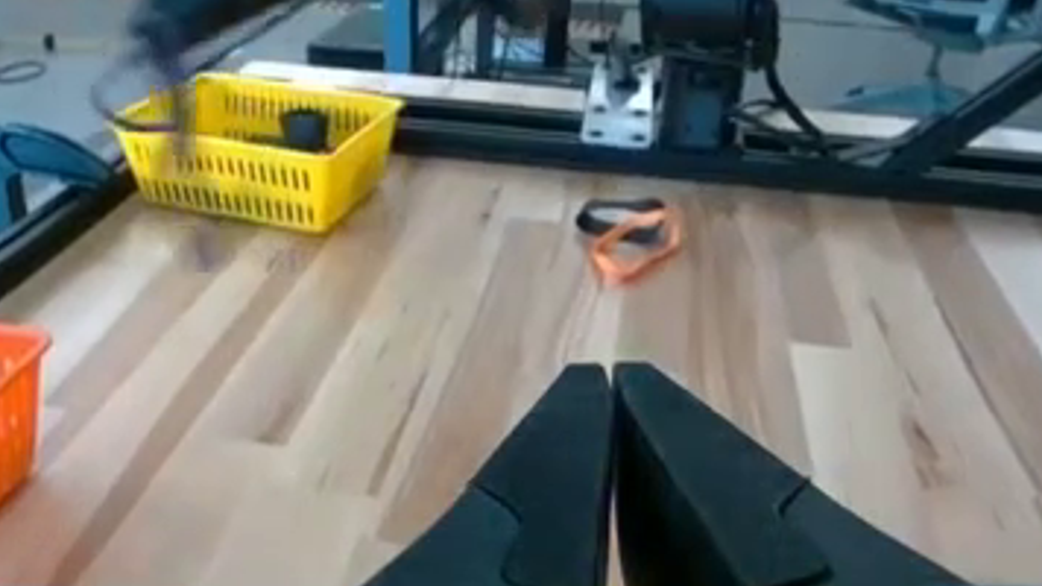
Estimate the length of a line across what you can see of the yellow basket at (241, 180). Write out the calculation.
True size ≈ 16.2 cm
Edges: (117, 131), (384, 169)
Apparent size = √((384 - 117)² + (169 - 131)²) = 270 px
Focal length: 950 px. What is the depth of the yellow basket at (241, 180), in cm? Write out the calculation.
Distance = focal length × true size / apparent size = 950 × 16.2 / 270 = 57.0 cm
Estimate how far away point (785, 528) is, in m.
0.067
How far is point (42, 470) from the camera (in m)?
0.378
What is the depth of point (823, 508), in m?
0.070
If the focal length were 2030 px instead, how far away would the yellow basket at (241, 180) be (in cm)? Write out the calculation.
Distance = focal length × true size / apparent size = 2030 × 16.2 / 270 = 121.8 cm
